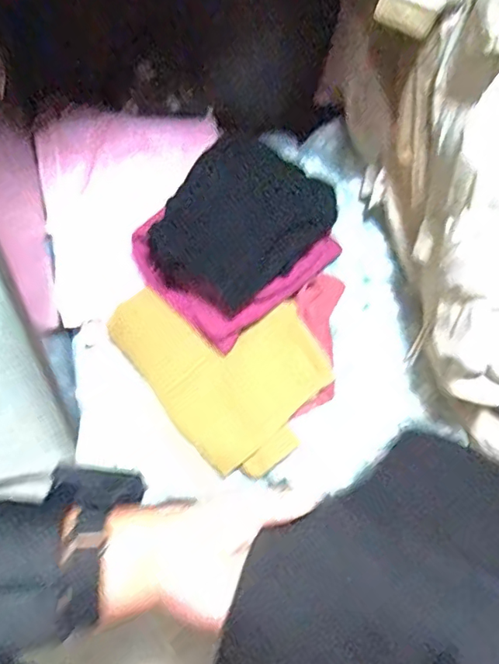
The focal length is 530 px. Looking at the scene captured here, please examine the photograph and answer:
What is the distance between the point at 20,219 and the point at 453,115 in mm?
660

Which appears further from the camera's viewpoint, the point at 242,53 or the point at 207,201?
the point at 242,53

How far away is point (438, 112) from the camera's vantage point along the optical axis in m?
0.751

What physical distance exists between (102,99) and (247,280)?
441mm

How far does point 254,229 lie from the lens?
813 millimetres

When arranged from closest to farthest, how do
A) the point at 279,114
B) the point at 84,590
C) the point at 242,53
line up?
the point at 84,590 → the point at 242,53 → the point at 279,114

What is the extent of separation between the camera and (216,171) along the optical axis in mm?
804

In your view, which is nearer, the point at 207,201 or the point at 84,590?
the point at 84,590

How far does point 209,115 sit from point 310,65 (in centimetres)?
25.9

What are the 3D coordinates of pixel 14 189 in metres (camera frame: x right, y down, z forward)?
(-0.364, -0.220, 0.824)

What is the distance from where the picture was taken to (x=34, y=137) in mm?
873

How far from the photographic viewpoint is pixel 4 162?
0.809 m

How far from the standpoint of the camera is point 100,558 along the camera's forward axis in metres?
0.342

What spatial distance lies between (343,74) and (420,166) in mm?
331

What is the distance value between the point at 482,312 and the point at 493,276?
0.048 metres

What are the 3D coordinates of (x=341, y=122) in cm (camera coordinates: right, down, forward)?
(18.7, -42.3, 108.0)

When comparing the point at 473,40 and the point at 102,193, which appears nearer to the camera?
the point at 473,40

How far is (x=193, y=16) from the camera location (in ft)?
3.094

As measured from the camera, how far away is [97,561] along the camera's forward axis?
0.341m

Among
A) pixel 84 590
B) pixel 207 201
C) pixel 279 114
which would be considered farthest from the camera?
pixel 279 114

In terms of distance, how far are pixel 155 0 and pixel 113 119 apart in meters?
0.203

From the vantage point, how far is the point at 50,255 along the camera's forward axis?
97.1cm

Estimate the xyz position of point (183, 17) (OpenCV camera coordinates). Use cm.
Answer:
(-11.5, -55.0, 93.4)
